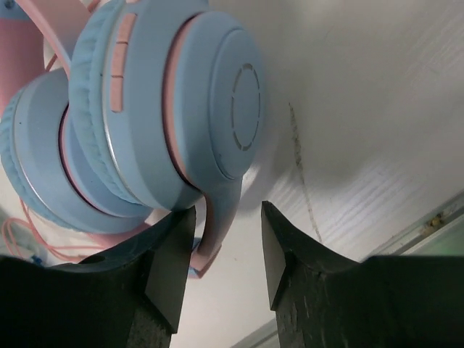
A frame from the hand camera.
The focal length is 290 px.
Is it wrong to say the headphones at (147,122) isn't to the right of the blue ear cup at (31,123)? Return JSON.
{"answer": "yes"}
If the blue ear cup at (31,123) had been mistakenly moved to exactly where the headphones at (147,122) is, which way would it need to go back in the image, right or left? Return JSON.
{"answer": "left"}
